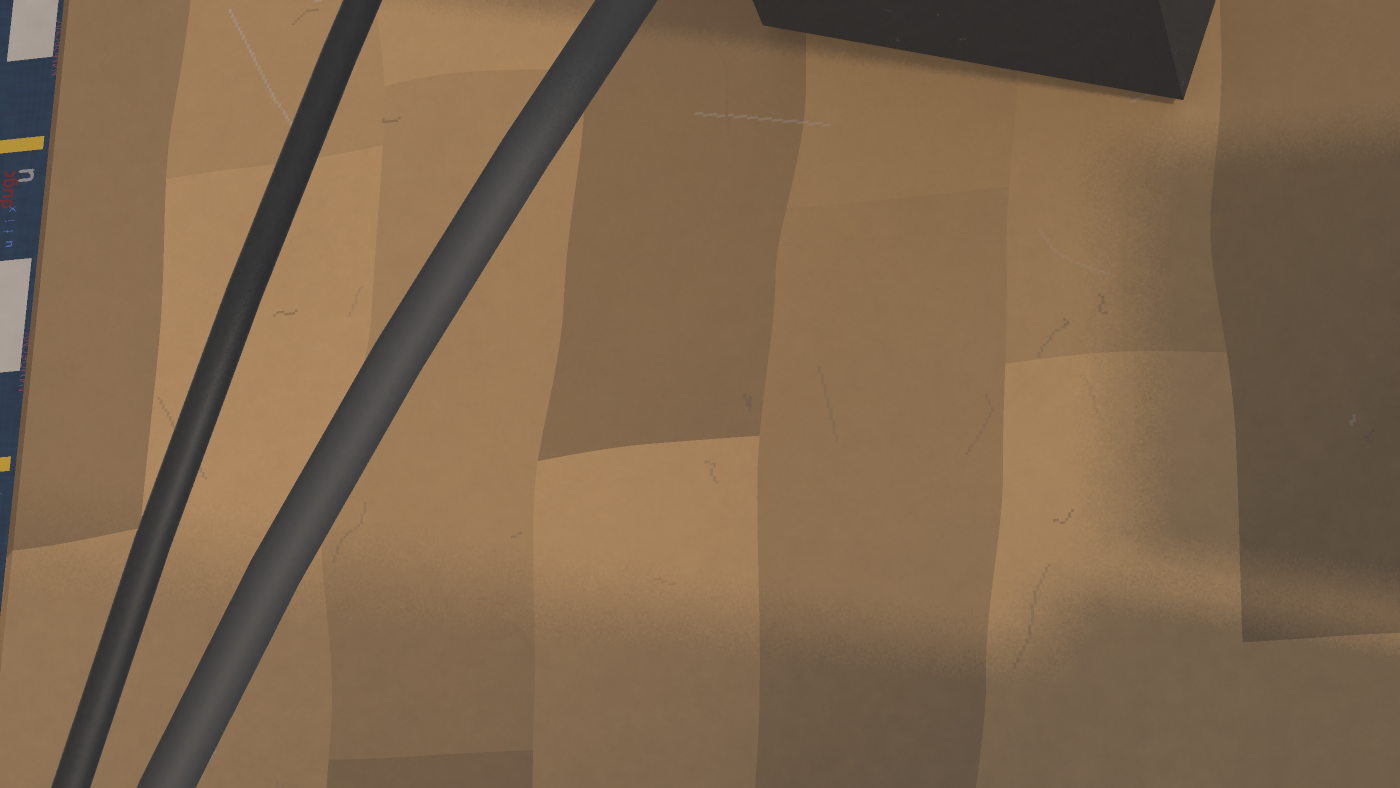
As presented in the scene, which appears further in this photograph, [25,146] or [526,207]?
[25,146]

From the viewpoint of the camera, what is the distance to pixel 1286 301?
68.6 centimetres

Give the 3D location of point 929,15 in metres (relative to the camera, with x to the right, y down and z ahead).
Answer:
(0.040, -0.066, 0.708)

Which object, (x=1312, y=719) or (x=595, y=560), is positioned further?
(x=595, y=560)

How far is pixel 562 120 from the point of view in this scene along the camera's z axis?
0.39 metres

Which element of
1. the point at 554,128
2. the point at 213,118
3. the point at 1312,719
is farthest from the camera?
the point at 213,118

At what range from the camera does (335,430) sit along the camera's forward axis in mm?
384

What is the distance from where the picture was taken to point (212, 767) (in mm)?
694

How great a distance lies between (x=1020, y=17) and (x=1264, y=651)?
0.392ft

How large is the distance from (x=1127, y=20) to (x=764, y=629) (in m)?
0.12

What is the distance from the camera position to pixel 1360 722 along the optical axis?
650 mm

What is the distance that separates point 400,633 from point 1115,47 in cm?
15.9

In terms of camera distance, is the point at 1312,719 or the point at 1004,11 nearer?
the point at 1312,719

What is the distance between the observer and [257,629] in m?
0.38

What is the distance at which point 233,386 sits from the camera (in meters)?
0.73

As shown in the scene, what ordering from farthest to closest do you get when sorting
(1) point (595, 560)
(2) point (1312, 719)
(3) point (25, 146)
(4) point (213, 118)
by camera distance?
(3) point (25, 146) → (4) point (213, 118) → (1) point (595, 560) → (2) point (1312, 719)

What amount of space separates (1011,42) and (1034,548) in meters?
0.09

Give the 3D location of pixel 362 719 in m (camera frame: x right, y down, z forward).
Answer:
(-0.058, 0.056, 0.691)

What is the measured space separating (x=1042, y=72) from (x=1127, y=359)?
58 mm

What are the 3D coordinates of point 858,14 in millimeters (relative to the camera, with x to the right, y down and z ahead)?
(28, -67, 717)

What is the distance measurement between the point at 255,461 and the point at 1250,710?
18.4cm

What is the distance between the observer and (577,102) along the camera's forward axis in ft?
1.28

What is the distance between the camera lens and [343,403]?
1.262 ft
